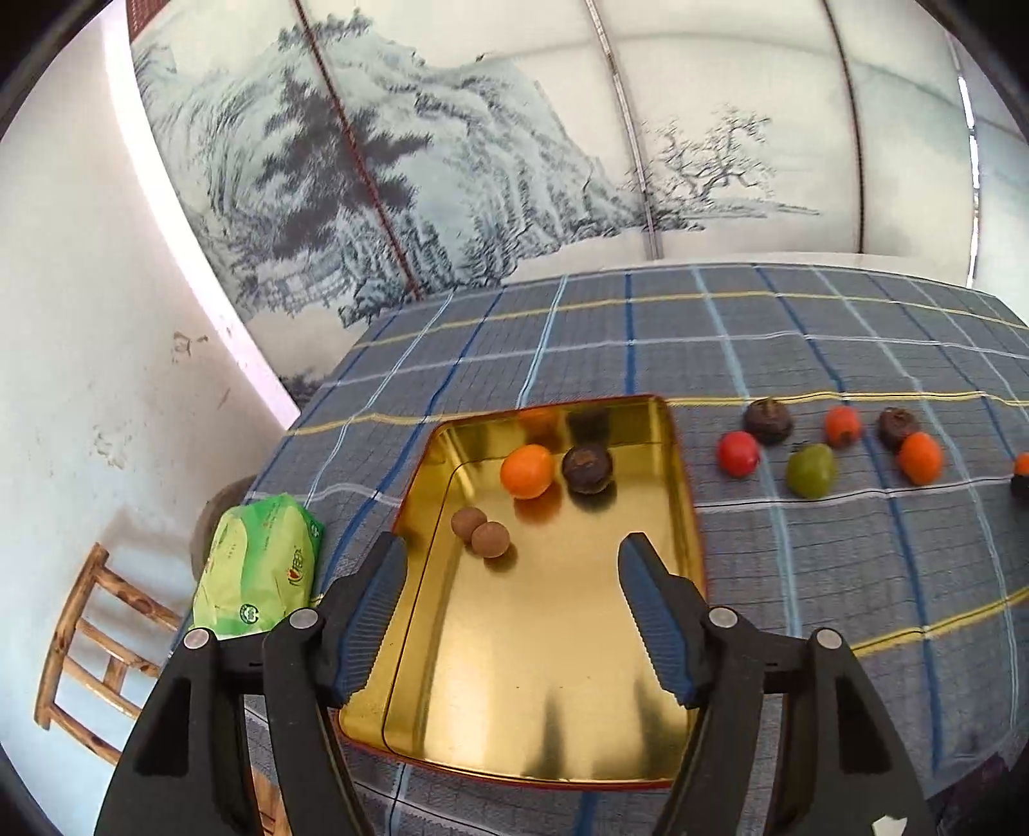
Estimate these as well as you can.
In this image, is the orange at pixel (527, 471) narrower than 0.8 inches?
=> no
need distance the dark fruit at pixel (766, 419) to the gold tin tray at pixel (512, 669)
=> 9.6 inches
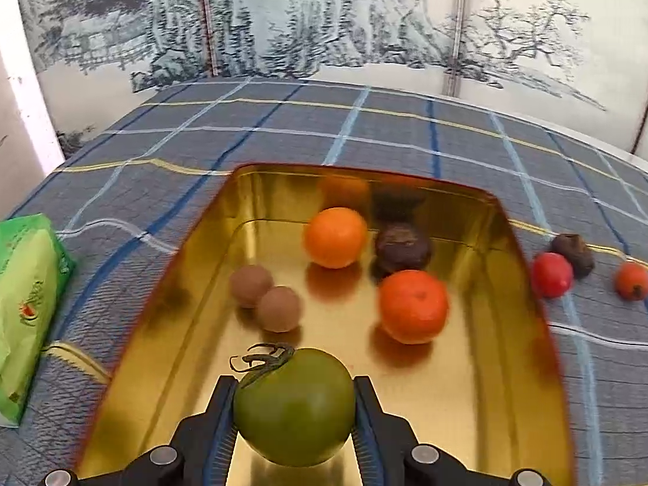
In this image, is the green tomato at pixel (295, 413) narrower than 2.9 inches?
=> yes
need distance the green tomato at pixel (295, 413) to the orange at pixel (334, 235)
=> 5.2 inches
